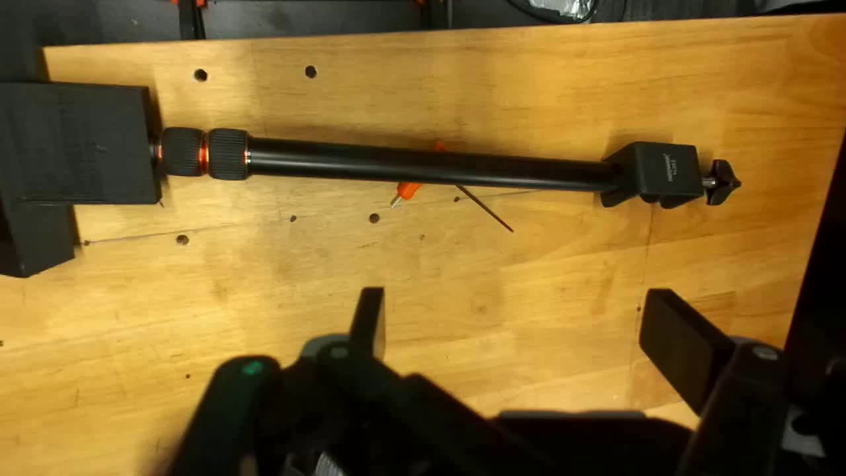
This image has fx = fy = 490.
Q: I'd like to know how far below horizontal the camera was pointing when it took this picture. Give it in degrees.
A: roughly 65°
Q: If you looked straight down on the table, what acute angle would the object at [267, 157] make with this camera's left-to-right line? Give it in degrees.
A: roughly 7°
